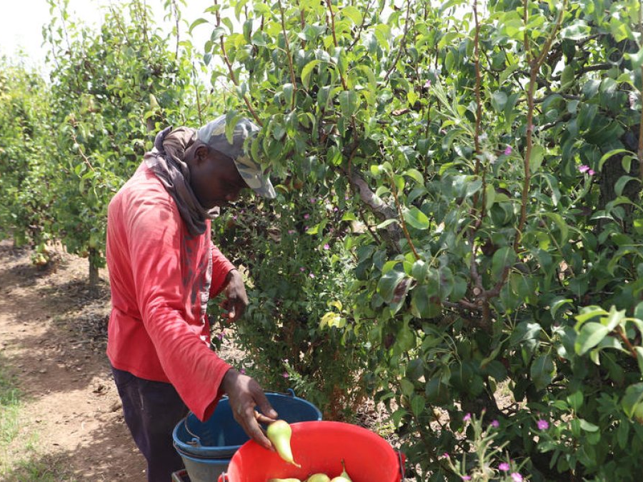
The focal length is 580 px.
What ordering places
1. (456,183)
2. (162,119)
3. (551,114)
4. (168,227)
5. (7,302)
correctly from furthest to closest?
(7,302)
(162,119)
(168,227)
(551,114)
(456,183)

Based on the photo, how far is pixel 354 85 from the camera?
5.67ft

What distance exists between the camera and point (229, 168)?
205 centimetres

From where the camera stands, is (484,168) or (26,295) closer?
(484,168)

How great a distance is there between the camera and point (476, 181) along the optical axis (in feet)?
4.18

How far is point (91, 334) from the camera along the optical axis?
6048mm

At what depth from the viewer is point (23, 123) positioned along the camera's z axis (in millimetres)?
8900

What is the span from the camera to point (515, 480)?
47.1 inches

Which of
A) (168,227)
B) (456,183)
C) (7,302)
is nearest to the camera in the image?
(456,183)

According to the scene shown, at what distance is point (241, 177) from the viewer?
206 cm

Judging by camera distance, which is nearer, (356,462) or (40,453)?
(356,462)

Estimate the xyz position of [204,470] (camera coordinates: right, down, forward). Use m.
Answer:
(-0.36, 0.70, 1.80)

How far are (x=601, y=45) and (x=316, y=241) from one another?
1.66 meters

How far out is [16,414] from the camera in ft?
14.5

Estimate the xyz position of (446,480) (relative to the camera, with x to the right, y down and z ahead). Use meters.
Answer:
(0.40, 0.77, 1.86)

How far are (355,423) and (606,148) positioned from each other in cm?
237

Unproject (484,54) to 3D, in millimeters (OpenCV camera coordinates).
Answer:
(506, -580, 1804)

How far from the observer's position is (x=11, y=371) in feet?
17.2

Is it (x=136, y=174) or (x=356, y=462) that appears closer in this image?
(x=356, y=462)

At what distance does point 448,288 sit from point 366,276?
0.63 m

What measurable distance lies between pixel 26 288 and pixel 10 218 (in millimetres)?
1403

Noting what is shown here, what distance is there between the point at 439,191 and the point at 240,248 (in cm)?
183

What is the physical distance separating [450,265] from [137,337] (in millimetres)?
1265
